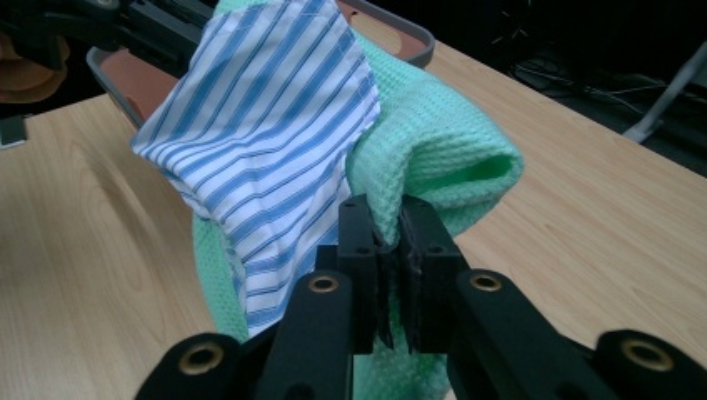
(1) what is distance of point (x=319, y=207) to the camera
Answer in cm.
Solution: 10.7
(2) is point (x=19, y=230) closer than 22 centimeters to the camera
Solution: Nope
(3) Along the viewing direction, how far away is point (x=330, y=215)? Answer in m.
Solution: 0.106
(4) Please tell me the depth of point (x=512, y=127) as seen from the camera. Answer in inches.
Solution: 16.0
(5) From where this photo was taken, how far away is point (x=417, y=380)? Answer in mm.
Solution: 84
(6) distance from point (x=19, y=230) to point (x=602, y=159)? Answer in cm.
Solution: 54.5
